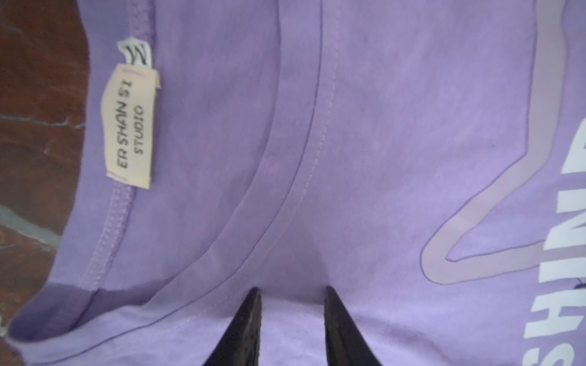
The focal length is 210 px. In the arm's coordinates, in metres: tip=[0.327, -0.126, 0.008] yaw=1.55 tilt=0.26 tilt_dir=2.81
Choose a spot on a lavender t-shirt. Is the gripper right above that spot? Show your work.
Lavender t-shirt: pixel (369, 154)
Going straight down, the gripper lands at: (289, 297)
Offset right in the picture ≈ 0.033 m
Offset up in the picture ≈ 0.062 m
Picture right, in the arm's axes = (cos(yaw), sin(yaw)) = (cos(1.55), sin(1.55)) = (0.021, 1.000)
Picture up, in the arm's axes = (-sin(yaw), cos(yaw)) = (-1.000, 0.021)
Move = offset right × picture right + offset up × picture up = 0.033 × (0.021, 1.000) + 0.062 × (-1.000, 0.021) = (-0.061, 0.034) m
New position = tip + move = (0.327, -0.126) + (-0.061, 0.034) = (0.266, -0.092) m
Distance to move = √((-0.061)² + 0.034²) = 0.070 m
Lined up (within 0.02 m)? 0.070 ≥ 0.02, so no
